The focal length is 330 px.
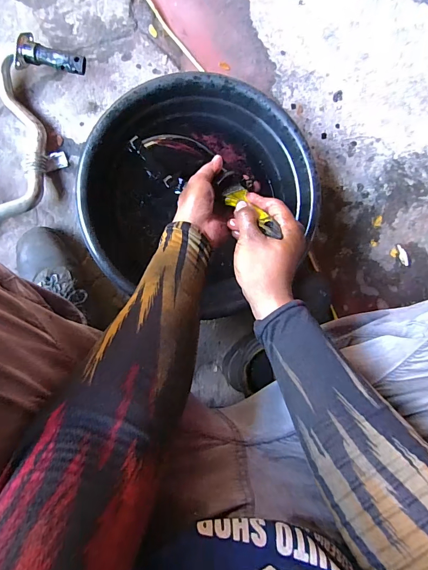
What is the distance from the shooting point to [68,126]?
585mm

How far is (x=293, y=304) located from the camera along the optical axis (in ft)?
1.13

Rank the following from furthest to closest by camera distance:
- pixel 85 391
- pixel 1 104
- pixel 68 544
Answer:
pixel 1 104 → pixel 85 391 → pixel 68 544

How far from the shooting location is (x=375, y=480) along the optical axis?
0.27 m

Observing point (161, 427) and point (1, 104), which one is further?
point (1, 104)

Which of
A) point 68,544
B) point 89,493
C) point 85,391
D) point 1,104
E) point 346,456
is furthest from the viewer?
point 1,104

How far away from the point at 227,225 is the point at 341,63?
0.54 metres

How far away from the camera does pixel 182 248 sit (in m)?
0.37

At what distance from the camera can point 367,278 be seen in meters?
0.73

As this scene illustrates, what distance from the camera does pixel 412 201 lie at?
0.74 metres

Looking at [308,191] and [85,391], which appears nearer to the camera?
[85,391]

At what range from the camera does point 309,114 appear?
2.221ft

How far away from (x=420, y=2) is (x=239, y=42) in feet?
1.43

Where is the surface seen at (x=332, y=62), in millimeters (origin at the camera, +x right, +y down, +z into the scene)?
(254, -482, 677)

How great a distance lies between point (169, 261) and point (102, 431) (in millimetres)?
176

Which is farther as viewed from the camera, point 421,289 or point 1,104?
point 421,289

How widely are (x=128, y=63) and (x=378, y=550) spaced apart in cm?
75.7

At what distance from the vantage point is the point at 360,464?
27.9 centimetres

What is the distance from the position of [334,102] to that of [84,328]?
2.232 feet

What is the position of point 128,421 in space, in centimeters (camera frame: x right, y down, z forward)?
(-6.2, 9.6, 24.8)

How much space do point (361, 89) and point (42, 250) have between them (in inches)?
28.57

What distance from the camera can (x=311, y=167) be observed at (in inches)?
22.09

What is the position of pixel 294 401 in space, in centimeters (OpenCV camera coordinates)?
(7.4, 10.5, 32.4)
